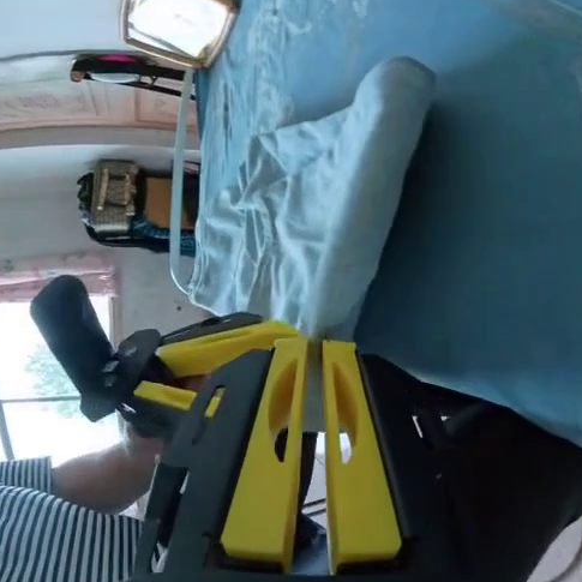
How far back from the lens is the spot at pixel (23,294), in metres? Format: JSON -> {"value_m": 3.08}
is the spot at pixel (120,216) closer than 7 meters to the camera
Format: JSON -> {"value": true}
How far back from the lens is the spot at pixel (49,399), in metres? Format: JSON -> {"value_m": 3.42}
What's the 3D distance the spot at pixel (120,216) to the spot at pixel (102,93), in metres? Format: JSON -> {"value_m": 1.16}
